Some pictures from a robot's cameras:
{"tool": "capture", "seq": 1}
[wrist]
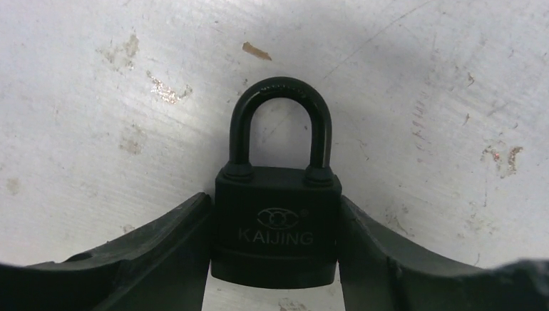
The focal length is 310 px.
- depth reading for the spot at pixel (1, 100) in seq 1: 14 centimeters
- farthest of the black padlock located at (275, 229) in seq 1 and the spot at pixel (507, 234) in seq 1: the spot at pixel (507, 234) in seq 1
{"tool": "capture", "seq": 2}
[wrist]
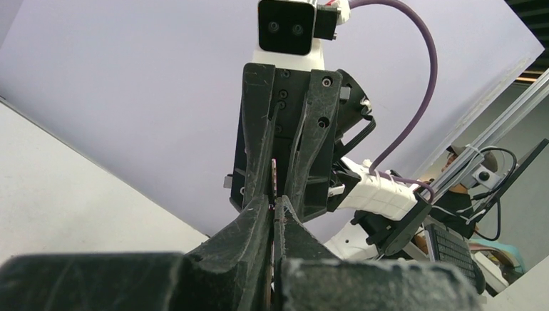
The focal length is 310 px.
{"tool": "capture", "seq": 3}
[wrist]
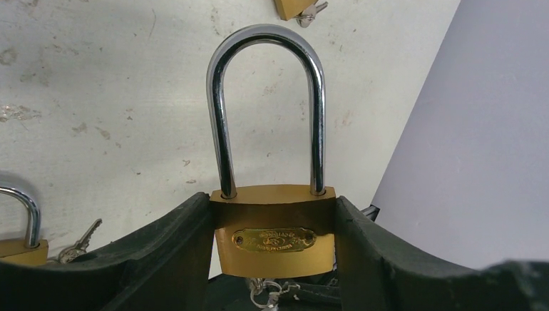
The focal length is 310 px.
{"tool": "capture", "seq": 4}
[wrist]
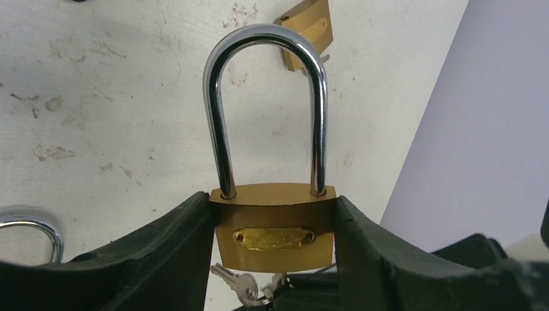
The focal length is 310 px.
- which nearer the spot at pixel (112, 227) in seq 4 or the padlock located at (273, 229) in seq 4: the padlock located at (273, 229) in seq 4
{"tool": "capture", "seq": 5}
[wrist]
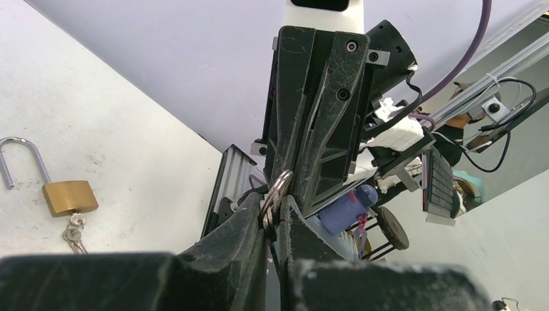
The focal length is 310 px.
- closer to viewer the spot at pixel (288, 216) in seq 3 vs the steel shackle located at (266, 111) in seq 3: the spot at pixel (288, 216) in seq 3
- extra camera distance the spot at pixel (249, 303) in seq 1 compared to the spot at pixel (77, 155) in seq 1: 3 centimeters
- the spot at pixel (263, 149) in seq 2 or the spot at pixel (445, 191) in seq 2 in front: the spot at pixel (263, 149) in seq 2
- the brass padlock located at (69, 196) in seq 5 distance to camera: 42 centimeters
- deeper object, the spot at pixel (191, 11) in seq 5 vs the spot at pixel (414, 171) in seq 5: the spot at pixel (414, 171) in seq 5
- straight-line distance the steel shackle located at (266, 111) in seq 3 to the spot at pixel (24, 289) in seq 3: 30 centimeters
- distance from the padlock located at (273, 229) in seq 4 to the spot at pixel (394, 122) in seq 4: 49 centimeters
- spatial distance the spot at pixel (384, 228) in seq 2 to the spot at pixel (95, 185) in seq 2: 61 centimeters
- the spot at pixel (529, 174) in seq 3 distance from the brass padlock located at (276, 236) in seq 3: 64 centimeters
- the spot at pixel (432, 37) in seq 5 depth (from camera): 72 centimeters
